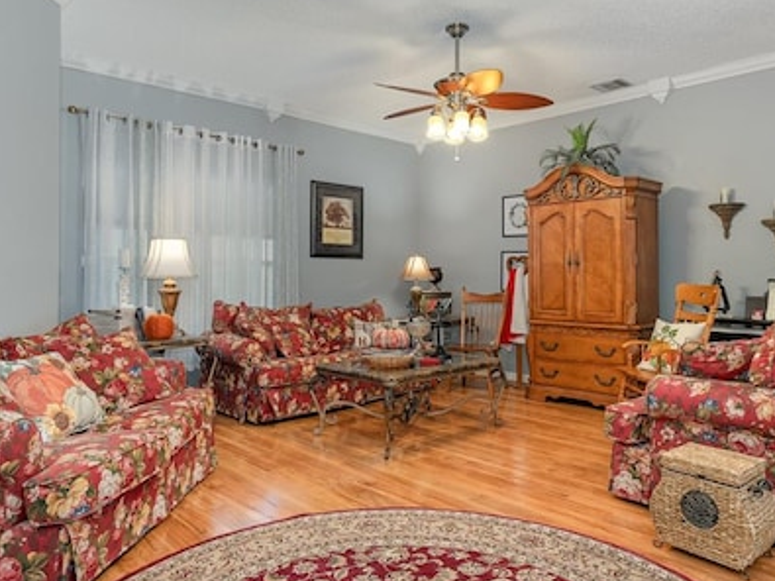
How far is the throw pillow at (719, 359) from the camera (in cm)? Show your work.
Endpoints: (679, 359), (755, 353)
Physical span ≈ 35.4 cm
Span in pixels = √((755 - 679)² + (359 - 353)²) = 76 px
Focal length ≈ 600 px
Distance = focal length · physical span / span in pixels = 600 · 35.4 / 76 = 279.5 cm
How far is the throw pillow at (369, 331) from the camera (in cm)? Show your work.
Endpoints: (351, 325), (386, 325)
Physical span ≈ 28.0 cm
Span in pixels = 386 - 351 = 35 px
Distance = focal length · physical span / span in pixels = 600 · 28.0 / 35 = 480.0 cm
